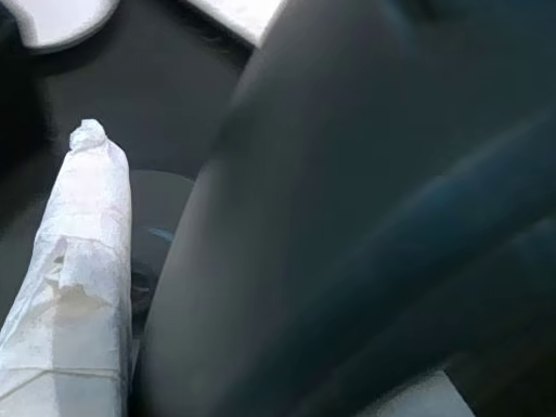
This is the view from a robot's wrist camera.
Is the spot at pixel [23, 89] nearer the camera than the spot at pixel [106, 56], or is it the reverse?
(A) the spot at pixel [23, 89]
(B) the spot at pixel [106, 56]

(A) the spot at pixel [23, 89]

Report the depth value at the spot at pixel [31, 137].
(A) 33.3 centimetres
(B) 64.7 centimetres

(A) 33.3 centimetres

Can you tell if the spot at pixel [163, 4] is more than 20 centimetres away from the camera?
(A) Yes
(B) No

(A) Yes

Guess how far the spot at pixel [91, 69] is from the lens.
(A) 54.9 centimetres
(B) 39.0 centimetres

(B) 39.0 centimetres

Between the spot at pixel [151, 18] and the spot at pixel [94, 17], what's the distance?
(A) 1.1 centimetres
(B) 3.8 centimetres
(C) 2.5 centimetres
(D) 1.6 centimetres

(B) 3.8 centimetres

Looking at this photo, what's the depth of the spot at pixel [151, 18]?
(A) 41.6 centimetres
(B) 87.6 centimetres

(A) 41.6 centimetres

